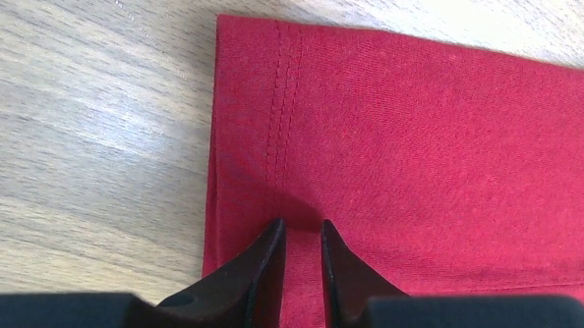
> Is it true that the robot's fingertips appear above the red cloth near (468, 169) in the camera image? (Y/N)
N.
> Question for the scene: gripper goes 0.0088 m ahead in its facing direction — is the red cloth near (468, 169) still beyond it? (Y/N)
Y
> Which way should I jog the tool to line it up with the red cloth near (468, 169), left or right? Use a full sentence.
To reach the red cloth near (468, 169), the hand has to go right.
